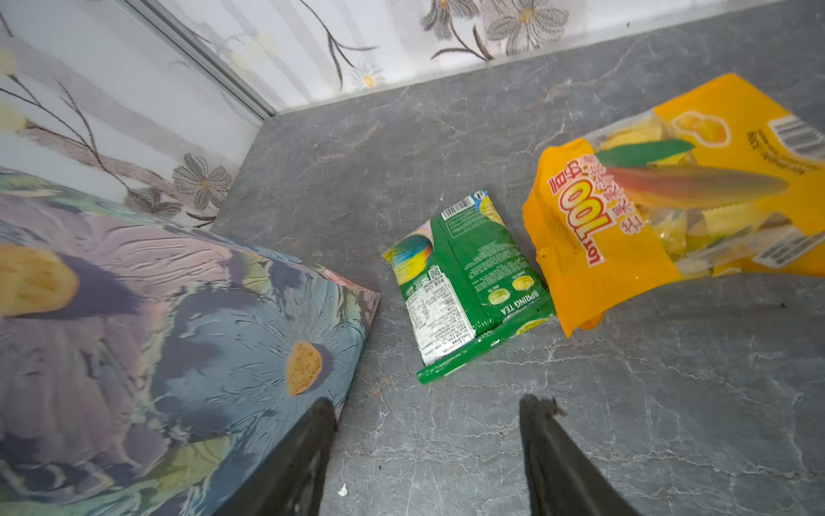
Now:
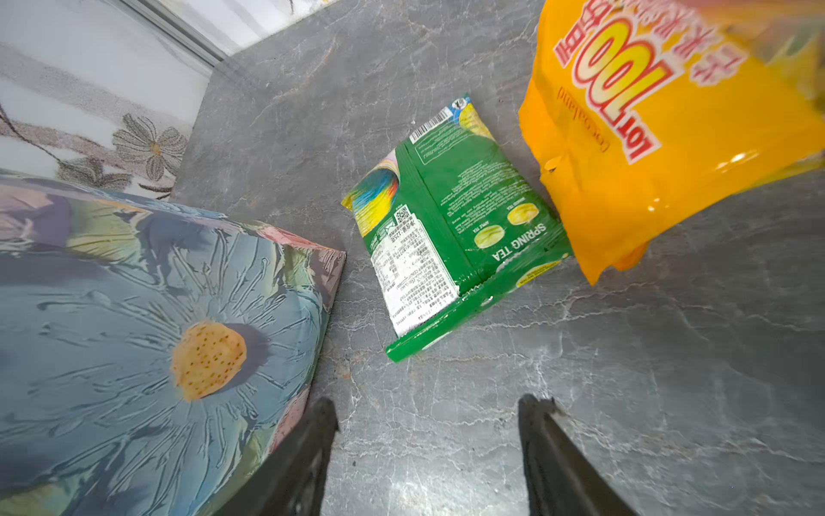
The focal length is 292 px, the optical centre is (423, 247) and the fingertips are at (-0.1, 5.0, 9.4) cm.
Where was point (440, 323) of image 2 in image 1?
[460, 356]
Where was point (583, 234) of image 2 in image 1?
[563, 302]
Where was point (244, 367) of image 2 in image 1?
[319, 376]
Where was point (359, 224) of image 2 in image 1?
[396, 274]
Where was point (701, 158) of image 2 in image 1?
[624, 272]
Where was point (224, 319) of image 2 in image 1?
[310, 339]
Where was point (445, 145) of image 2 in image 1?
[469, 226]
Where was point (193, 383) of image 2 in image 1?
[294, 383]
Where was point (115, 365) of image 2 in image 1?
[263, 364]
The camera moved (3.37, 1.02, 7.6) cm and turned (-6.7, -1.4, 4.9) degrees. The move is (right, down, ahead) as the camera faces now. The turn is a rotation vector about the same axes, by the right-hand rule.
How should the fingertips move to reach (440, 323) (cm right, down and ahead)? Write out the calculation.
Same point in image 1: (460, 356)
Lens distortion: small
With the camera's turn undone = (460, 356) rotated by (6.7, 1.4, -4.9) degrees = (473, 315)
Disparity in x = 473 - 440 = 33 px
Pixels from centre = 473 - 423 = 50 px
Depth = (focal length · move right - pixels from centre · move ahead) / disparity = (292 · 3.37 - 50 · 7.6) / 33 = (984.04 - 380) / 33 = 604.04 / 33 = 18.3 cm
Right of the camera ≈ 1.1 cm
Down from the camera ≈ 4.4 cm
From the fingertips = (right, down, depth) - fingertips = (1.1, 4.4, 18.3) - (-0.1, 5.0, 9.4) = (1.2, -0.6, 8.9) cm
Would closing now pinch that exact spot? no
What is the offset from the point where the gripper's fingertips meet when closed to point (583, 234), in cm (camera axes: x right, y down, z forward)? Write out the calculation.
Same point in image 1: (563, 302)
Lens distortion: small, but non-square pixels can throw off triangulation
Depth ≈ 14.4 cm
Right of the camera = (x - centre x) · depth / focal length = (583 - 423) · 14.4 / 292 = 7.9 cm
Down from the camera = (y - centre y) · depth / focal length = (234 - 247) · 14.4 / 292 = -0.6 cm
From the fingertips = (right, down, depth) - fingertips = (7.9, -0.6, 14.4) - (-0.1, 5.0, 9.4) = (8.0, -5.6, 5.0) cm
Would closing now pinch that exact spot? no
